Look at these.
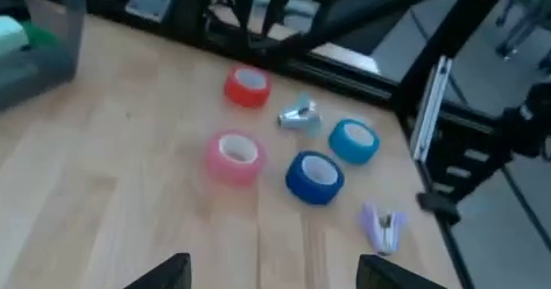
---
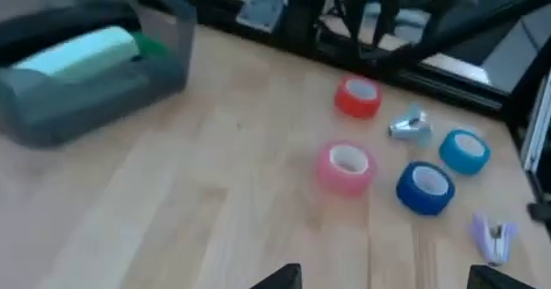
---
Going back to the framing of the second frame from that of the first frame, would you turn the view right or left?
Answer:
left
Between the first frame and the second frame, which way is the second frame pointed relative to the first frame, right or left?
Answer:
left
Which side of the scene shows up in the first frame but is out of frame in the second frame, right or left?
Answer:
right
